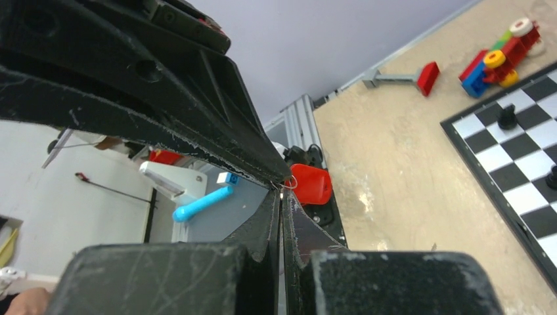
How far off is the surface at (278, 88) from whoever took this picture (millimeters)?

808 mm.

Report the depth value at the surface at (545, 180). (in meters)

0.377 m.

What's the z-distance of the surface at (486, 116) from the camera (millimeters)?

462 mm.

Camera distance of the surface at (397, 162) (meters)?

0.551 m.

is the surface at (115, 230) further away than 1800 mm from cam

Yes.

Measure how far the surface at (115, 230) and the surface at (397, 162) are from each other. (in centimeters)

259.3 cm.

